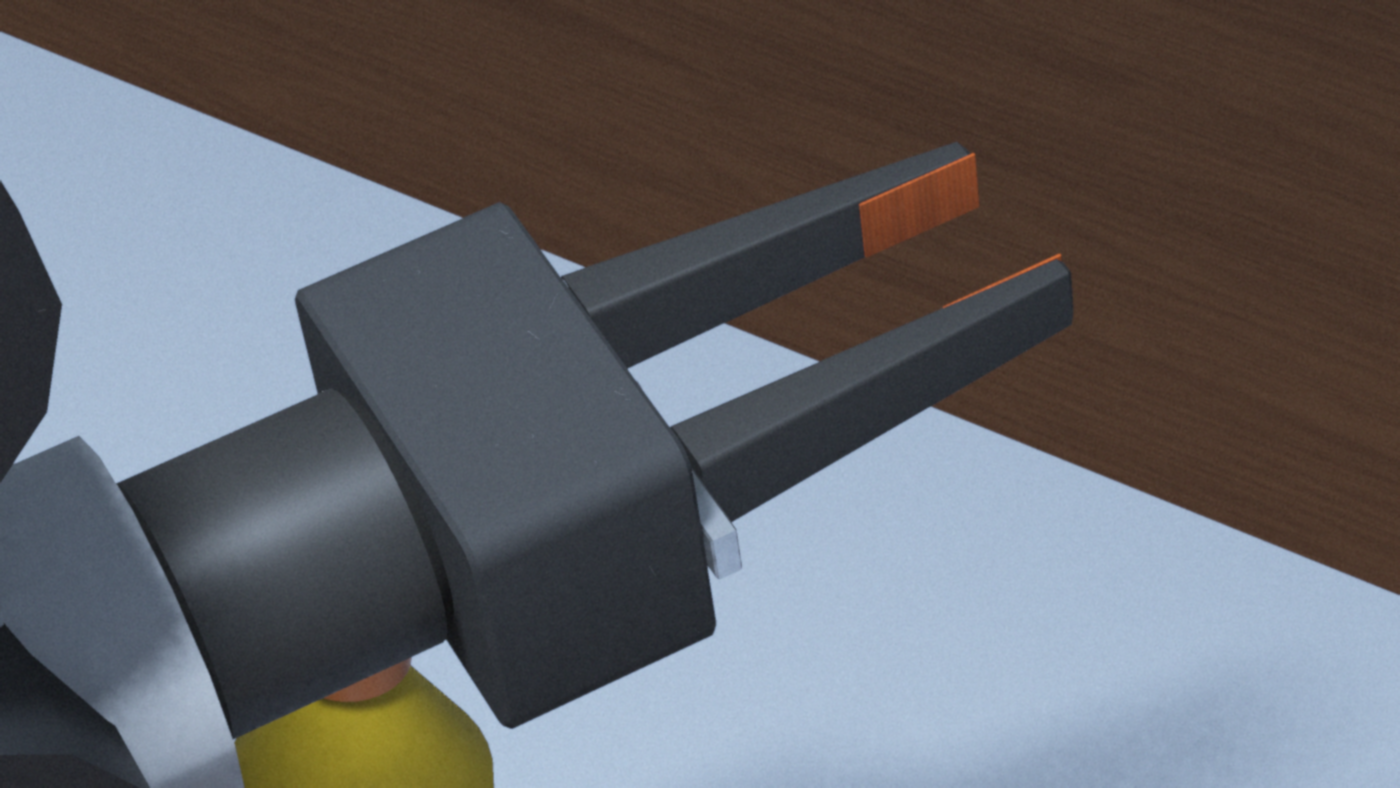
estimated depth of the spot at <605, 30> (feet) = 8
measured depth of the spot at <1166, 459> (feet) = 7
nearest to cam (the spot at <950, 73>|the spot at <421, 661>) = spot at <421, 661>
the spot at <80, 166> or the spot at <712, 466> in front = spot at <712, 466>
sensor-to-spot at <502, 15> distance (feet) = 8
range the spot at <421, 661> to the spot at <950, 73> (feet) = 4
